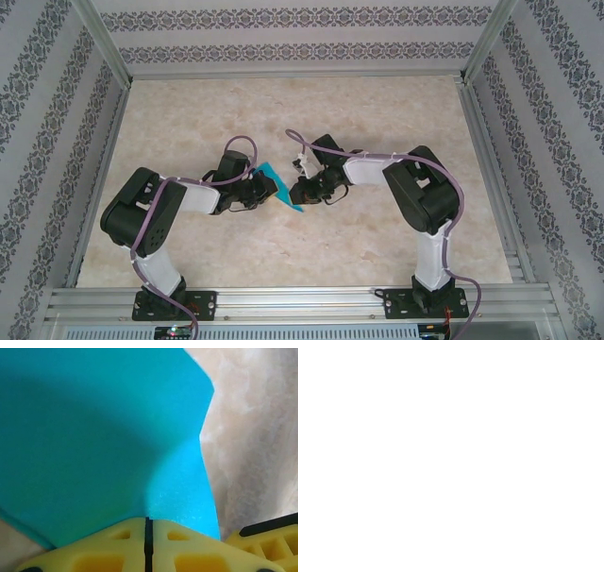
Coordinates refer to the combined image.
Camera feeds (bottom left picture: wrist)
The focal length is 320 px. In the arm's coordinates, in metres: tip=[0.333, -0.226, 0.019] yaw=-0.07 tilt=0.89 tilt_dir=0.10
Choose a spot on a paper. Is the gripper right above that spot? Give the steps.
Paper: pixel (38, 381)
Where the gripper would land: (136, 527)
Gap right in the image ~ -0.027 m
Gap up in the image ~ 0.048 m
Image right, in the arm's axes = (cos(yaw), sin(yaw)) = (cos(-0.07), sin(-0.07)) = (0.998, -0.070)
Image up, in the arm's axes = (-sin(yaw), cos(yaw)) = (0.070, 0.998)
Move = gap right * image right + gap up * image up = -0.027 * (0.998, -0.070) + 0.048 * (0.070, 0.998) = (-0.024, 0.050) m
New position = tip + move = (0.333, -0.226) + (-0.024, 0.050) = (0.309, -0.176) m
Distance to move = sqrt((-0.024)**2 + 0.050**2) = 0.055 m
Lined up (within 0.02 m)? 0.055 >= 0.02, so no
